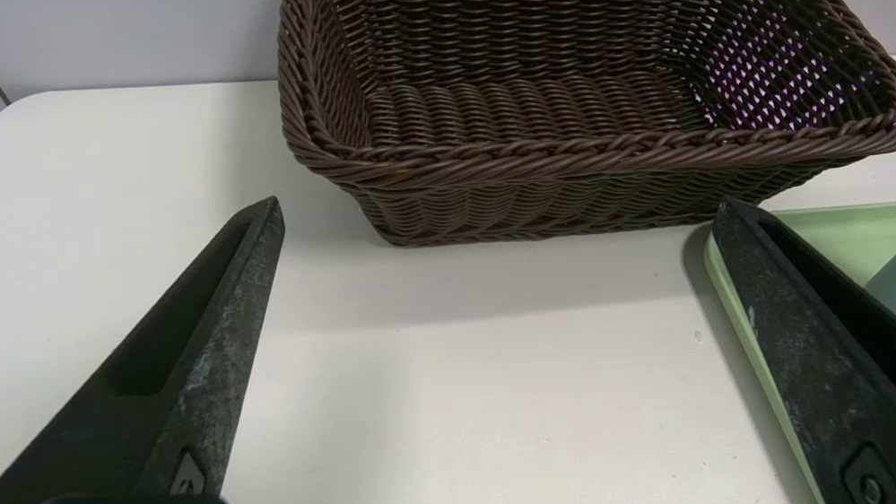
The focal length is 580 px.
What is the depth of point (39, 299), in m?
0.296
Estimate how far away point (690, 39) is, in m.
0.398
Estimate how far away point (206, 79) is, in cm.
40.6
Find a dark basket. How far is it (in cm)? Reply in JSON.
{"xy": [596, 153], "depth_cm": 23.4}
